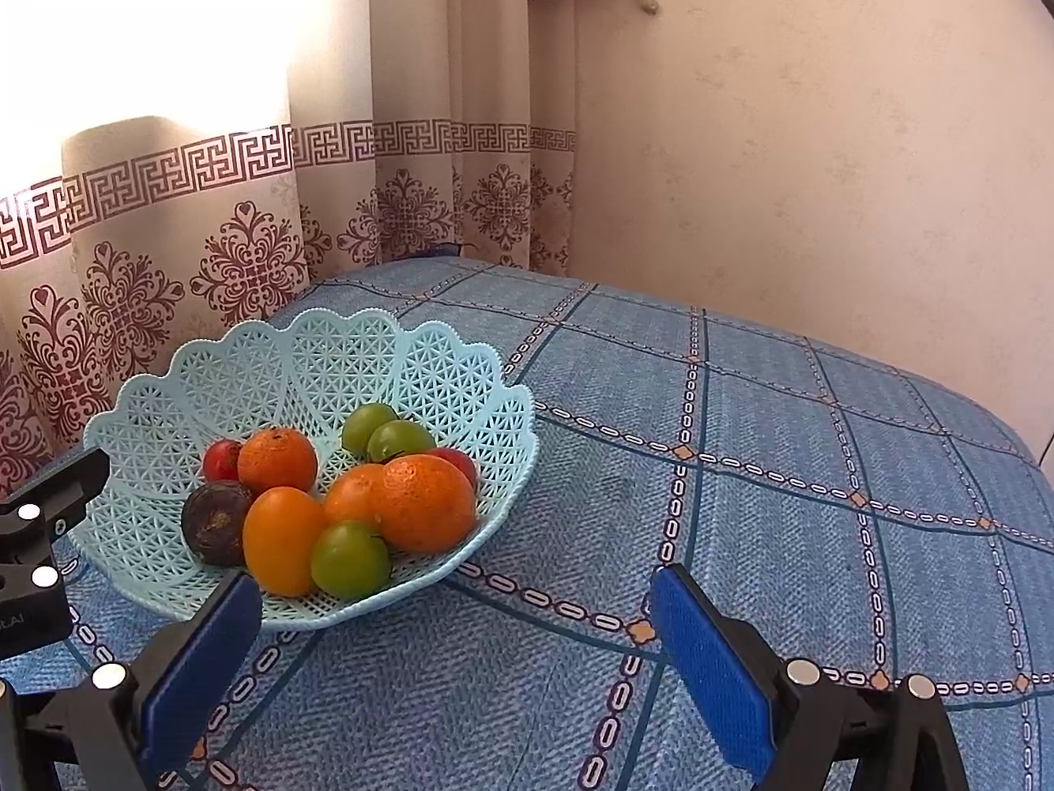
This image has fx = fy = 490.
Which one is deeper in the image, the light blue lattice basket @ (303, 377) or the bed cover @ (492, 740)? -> light blue lattice basket
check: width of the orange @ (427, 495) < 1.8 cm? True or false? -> false
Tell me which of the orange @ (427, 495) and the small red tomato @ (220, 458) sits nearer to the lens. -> orange
